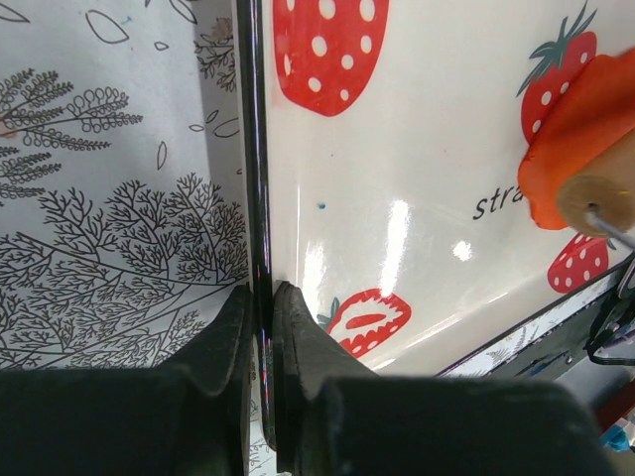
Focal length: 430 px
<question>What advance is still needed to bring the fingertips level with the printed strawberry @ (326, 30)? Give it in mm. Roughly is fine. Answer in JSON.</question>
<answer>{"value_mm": 37}</answer>
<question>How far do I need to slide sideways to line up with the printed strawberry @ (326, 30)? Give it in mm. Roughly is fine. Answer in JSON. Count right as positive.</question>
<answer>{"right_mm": 16}</answer>
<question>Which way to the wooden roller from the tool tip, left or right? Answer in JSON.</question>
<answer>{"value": "right"}</answer>
